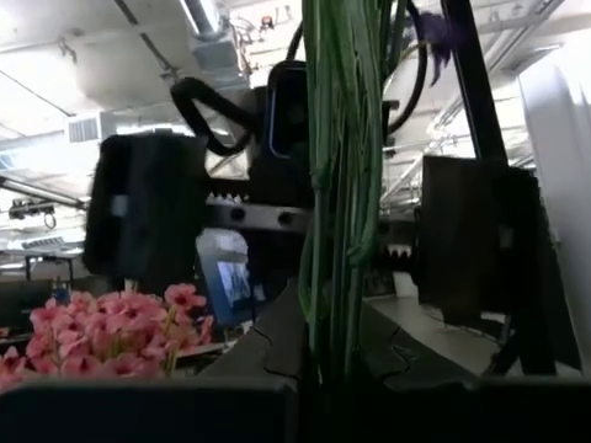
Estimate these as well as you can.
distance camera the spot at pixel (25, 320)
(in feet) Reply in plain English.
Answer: Its depth is about 11.7 ft.
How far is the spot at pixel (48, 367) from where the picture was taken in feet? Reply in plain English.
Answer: 1.3 ft.
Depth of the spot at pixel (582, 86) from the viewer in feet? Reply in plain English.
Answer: Approximately 12.0 ft.
